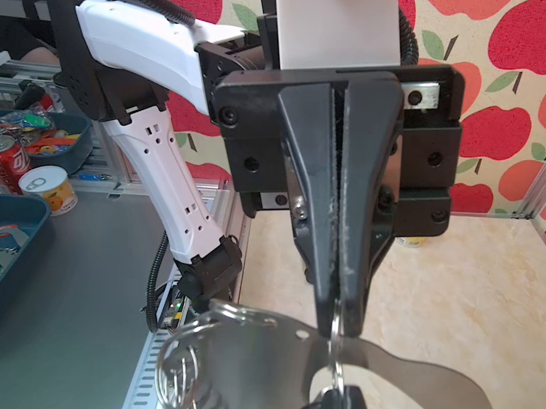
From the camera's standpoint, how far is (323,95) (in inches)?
4.70

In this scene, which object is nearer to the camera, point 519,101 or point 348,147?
point 348,147

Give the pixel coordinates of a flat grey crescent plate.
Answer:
(429, 396)

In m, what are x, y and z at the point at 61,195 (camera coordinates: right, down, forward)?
(-0.403, -0.015, 0.779)

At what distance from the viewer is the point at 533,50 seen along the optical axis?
0.595 m

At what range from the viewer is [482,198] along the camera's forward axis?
0.831 m

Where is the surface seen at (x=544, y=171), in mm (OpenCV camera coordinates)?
(682, -77, 751)

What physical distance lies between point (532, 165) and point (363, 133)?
0.897 metres

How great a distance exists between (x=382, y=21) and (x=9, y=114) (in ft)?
3.333

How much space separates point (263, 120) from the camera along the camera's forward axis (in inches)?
5.44

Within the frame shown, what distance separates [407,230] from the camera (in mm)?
149

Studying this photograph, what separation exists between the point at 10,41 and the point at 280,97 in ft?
4.688

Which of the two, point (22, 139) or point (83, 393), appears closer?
point (83, 393)

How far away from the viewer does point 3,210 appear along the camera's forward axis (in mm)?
753

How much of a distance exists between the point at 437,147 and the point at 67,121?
101.1 cm

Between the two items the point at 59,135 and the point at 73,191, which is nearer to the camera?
the point at 73,191

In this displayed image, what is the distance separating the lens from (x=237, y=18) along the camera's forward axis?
0.645 m

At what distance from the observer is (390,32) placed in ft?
0.429
